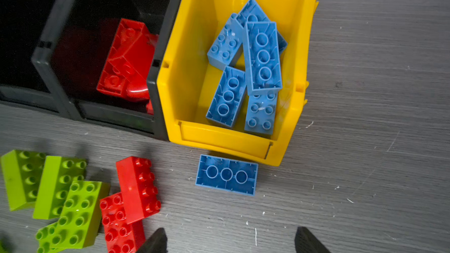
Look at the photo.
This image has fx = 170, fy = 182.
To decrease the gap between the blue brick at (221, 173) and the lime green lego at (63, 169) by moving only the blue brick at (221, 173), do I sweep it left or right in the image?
left

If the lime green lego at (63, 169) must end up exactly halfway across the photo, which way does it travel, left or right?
right

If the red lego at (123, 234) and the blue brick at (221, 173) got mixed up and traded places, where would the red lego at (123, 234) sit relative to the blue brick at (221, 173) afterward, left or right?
right

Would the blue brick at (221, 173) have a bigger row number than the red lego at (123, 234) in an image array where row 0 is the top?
no

